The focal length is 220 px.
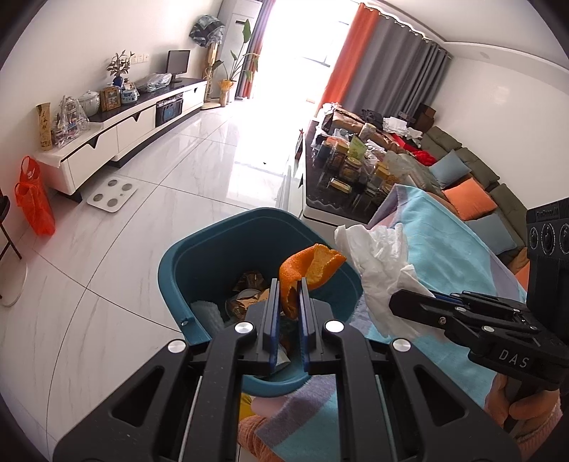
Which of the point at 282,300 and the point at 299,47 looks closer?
the point at 282,300

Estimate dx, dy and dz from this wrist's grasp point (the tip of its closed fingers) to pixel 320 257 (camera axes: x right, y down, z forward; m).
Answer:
(0.020, -0.017, 0.006)

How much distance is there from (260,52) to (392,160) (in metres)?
2.861

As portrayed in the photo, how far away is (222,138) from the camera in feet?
6.101

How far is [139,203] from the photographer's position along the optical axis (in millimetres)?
1030

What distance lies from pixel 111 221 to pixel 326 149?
1.201 meters

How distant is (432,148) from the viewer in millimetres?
2089

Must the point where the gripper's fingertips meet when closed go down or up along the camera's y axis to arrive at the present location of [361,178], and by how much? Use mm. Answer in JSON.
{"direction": "up", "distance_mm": 273}

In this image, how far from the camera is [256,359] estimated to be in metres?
0.063

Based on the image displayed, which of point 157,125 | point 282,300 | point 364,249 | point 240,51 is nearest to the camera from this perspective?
point 282,300

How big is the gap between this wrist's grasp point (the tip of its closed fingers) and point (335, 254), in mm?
36

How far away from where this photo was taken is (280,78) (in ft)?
9.541

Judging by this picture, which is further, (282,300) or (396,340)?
(282,300)

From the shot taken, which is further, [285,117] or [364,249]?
[285,117]

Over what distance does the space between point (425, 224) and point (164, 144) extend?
187.8 centimetres

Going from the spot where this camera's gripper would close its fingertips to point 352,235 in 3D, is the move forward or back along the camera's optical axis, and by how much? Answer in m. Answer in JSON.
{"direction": "forward", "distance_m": 0.030}

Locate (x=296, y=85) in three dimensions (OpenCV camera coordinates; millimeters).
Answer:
(123, -2307, 2996)

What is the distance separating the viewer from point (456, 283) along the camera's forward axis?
0.234m

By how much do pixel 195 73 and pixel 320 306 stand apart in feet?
10.026

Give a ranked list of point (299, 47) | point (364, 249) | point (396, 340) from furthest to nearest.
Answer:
1. point (299, 47)
2. point (364, 249)
3. point (396, 340)

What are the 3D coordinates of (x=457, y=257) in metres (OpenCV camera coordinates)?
(0.277, 0.048, 0.279)

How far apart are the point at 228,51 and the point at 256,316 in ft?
10.448

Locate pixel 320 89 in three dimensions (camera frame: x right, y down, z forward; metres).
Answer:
(0.495, -2.164, 2.893)

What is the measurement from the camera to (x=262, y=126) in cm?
233.5

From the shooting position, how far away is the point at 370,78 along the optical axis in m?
2.587

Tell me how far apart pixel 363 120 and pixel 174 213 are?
2.404m

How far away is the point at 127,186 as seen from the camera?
42.51 inches
